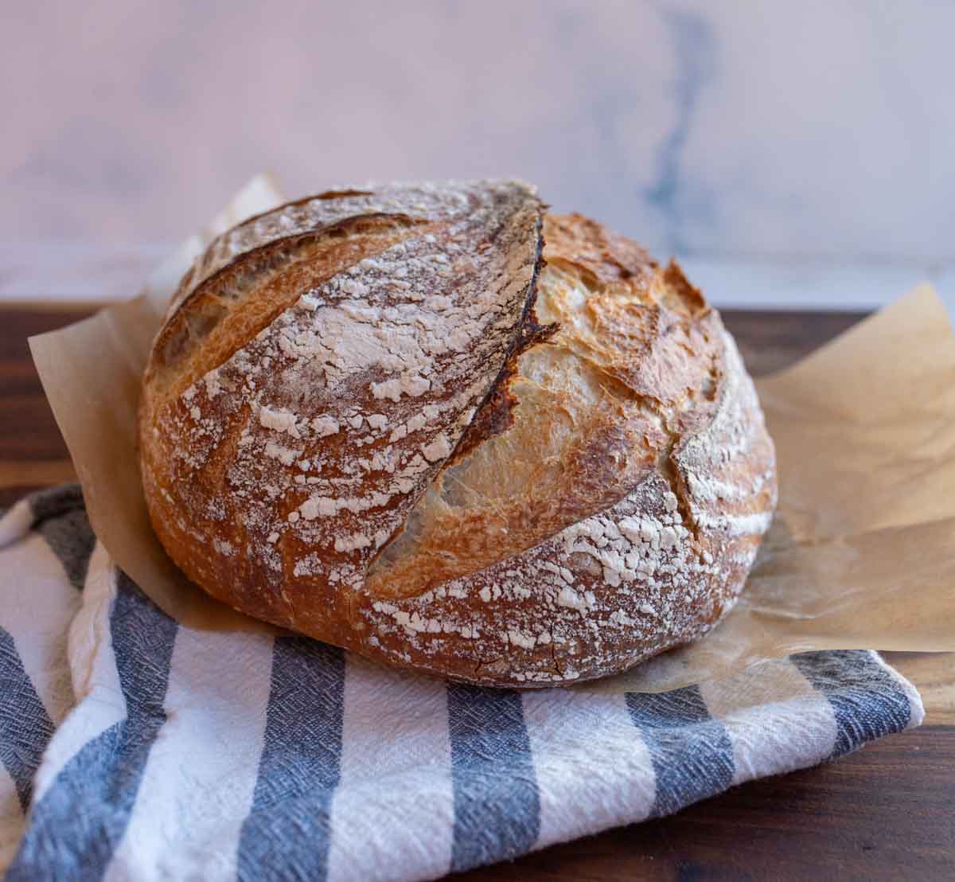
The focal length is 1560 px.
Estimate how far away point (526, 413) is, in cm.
53.3
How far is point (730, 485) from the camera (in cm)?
56.3
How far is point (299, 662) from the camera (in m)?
0.557
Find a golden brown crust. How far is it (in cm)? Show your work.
Position in the image: (455, 435)
Edges: (150, 364), (770, 508)
Size in pixels = √((770 - 150)² + (508 - 364)²) = 637 px
True size ≈ 22.0 cm
Depth = focal length · true size / size in pixels = 1560 · 22.0 / 637 = 53.9 cm
